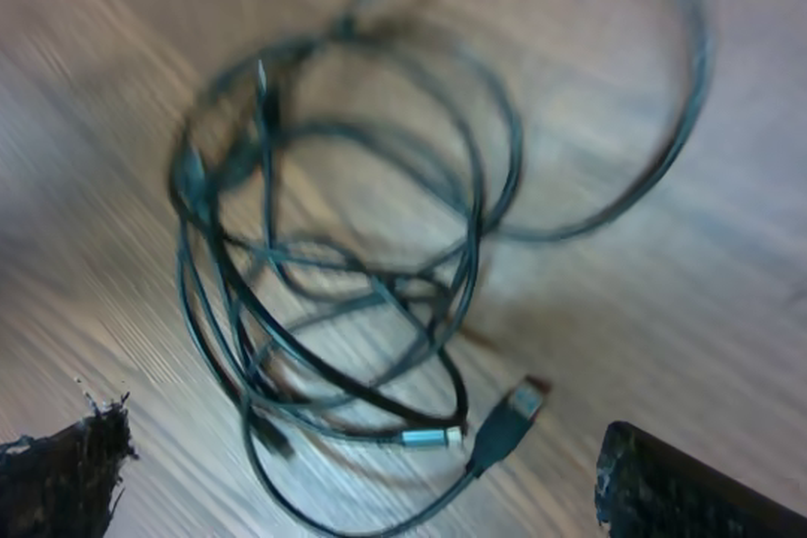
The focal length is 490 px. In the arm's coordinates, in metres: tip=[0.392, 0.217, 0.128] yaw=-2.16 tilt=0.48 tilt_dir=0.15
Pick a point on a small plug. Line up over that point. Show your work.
Small plug: at (507, 425)
Going straight down, the gripper lands at: (465, 319)
Error right in the picture ≈ 0.021 m
Error up in the picture ≈ -0.045 m
Picture right, in the arm's axes = (cos(yaw), sin(yaw)) = (cos(-2.16), sin(-2.16)) = (-0.556, -0.831)
Picture up, in the arm's axes = (-sin(yaw), cos(yaw)) = (0.831, -0.556)
Move = error right * picture right + error up * picture up = 0.021 * (-0.556, -0.831) + (-0.045) * (0.831, -0.556) = (-0.049, 0.008) m
Goal = tip + move = (0.392, 0.217) + (-0.049, 0.008) = (0.343, 0.225) m
Length of the move = sqrt((-0.049)^2 + 0.008^2) = 0.050 m
Lined up to begin with (within 0.02 m)? 0.050 >= 0.02, so no
